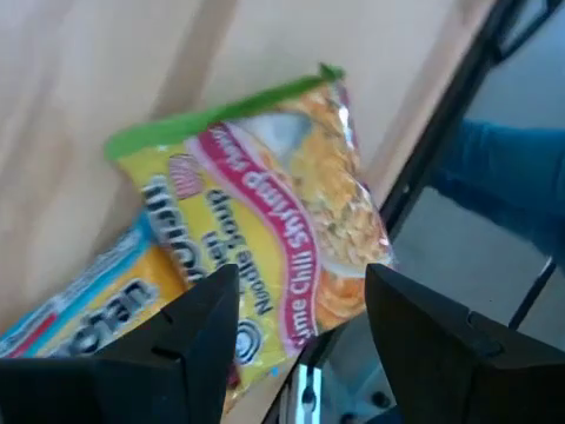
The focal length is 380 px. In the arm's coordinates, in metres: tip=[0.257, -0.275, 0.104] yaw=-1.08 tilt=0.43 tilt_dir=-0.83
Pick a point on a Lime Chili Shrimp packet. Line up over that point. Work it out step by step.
Lime Chili Shrimp packet: at (281, 224)
Spot straight below the gripper: (235, 231)
Offset right in the image ≈ 0.020 m
Offset up in the image ≈ 0.002 m
Image right, in the arm's axes = (cos(yaw), sin(yaw)) = (cos(-1.08), sin(-1.08)) = (0.471, -0.882)
Image up, in the arm's axes = (-sin(yaw), cos(yaw)) = (0.882, 0.471)
Move = offset right × image right + offset up × image up = 0.020 × (0.471, -0.882) + 0.002 × (0.882, 0.471) = (0.011, -0.017) m
Target = tip + move = (0.257, -0.275) + (0.011, -0.017) = (0.268, -0.292) m
Distance to move = √(0.011² + (-0.017)²) = 0.02025 m
Lined up before moving (within 0.02 m)? 0.02025 ≥ 0.02, so no
